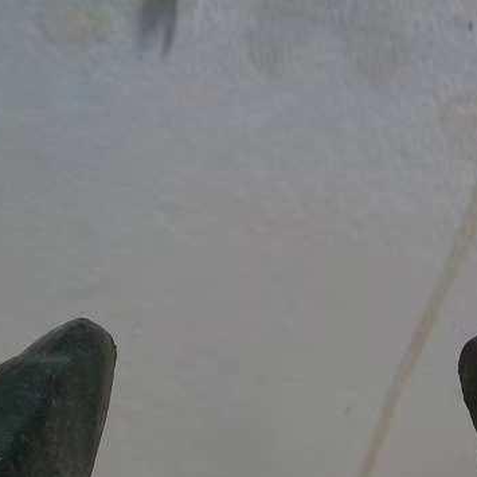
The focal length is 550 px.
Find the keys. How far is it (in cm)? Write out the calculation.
Location: (159, 22)
Edges: (136, 26), (176, 30)
Span in pixels = √((176 − 136)² + (30 − 26)²) = 40 px
True span ≈ 2.1 cm
Distance from the camera = focal length × true span ÷ span in pixels = 550 × 2.1 ÷ 40 = 28.9 cm
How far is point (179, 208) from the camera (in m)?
0.328
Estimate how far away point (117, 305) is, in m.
0.379
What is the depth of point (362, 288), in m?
0.325
